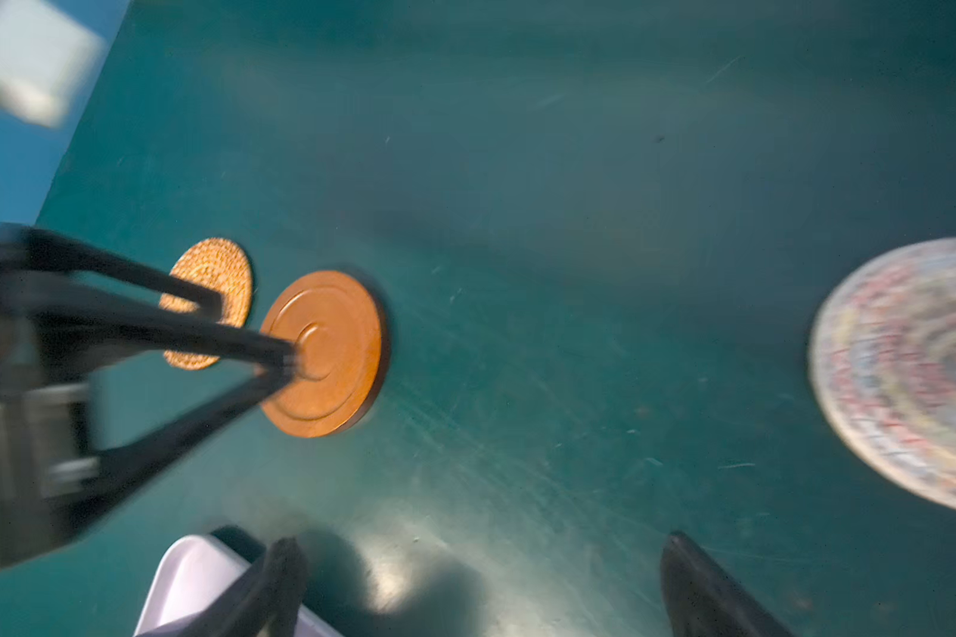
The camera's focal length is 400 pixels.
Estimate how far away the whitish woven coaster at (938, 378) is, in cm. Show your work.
Actual size ≈ 10.4 cm
Edge pixels: (924, 241), (924, 497)
Size in pixels = 497 − 241 = 256 px
Distance from the camera = focal length × actual size ÷ size in pixels = 400 × 10.4 ÷ 256 = 16.2 cm
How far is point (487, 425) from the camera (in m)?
0.239
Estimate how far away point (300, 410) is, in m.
0.278
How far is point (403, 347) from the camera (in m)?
0.269
